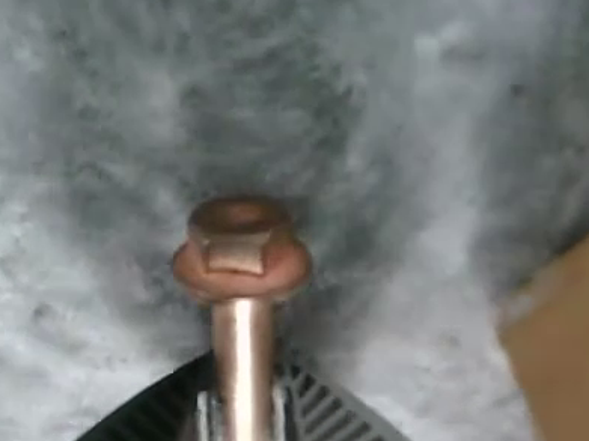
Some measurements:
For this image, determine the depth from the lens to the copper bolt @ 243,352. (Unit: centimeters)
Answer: 10.6 cm or so.
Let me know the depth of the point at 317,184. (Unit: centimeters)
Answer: It's 11.4 cm away.
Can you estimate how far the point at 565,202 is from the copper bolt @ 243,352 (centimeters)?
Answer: Estimated: 5.8 cm.
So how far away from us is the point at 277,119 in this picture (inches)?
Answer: 4.3 in from the camera.
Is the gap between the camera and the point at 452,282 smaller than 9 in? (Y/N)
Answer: Y
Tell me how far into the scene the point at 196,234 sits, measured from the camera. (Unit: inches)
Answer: I'd estimate 3.8 in.
